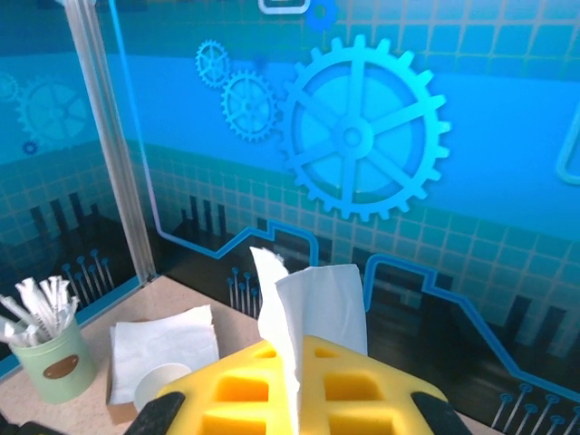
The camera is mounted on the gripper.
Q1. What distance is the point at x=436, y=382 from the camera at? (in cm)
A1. 67.1cm

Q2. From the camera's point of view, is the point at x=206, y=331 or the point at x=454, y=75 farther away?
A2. The point at x=206, y=331

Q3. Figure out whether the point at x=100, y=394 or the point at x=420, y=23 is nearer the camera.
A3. The point at x=420, y=23

